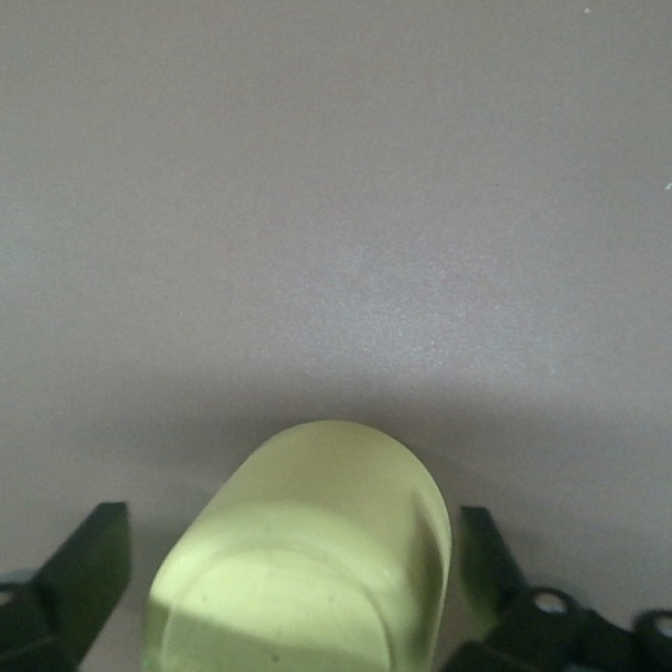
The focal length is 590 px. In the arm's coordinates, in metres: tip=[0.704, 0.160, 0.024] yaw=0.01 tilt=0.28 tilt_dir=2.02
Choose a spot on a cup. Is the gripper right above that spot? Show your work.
Cup: pixel (304, 550)
Going straight down, the gripper lands at: (299, 524)
Gap right in the picture ~ 0.011 m
Gap up in the picture ~ 0.008 m (measured parallel to the ground, though from here the point appears below the landing spot)
Picture right, in the arm's axes = (cos(yaw), sin(yaw)) = (cos(0.01), sin(0.01)) = (1.000, 0.010)
Picture up, in the arm's axes = (-sin(yaw), cos(yaw)) = (-0.010, 1.000)
Move = gap right * picture right + gap up * picture up = 0.011 * (1.000, 0.010) + 0.008 * (-0.010, 1.000) = (0.011, 0.008) m
Goal = tip + move = (0.704, 0.160) + (0.011, 0.008) = (0.715, 0.168) m
Length of the move = sqrt(0.011**2 + 0.008**2) = 0.014 m
Lined up (within 0.02 m)? 0.014 < 0.02, so yes
